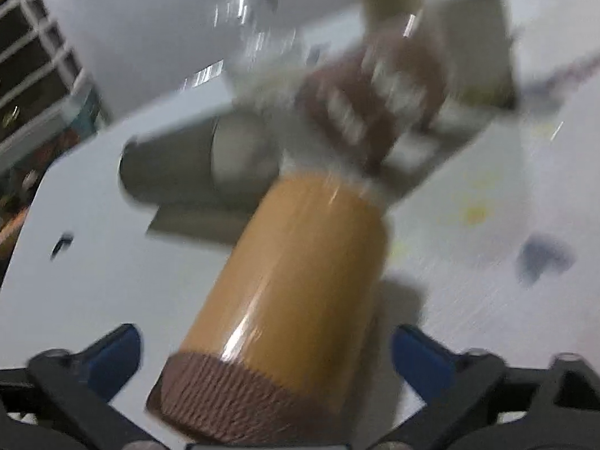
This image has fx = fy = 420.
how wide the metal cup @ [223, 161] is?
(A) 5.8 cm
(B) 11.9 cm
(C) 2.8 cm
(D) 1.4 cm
A
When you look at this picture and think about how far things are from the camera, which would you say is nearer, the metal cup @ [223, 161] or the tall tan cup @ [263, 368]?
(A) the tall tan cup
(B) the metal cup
A
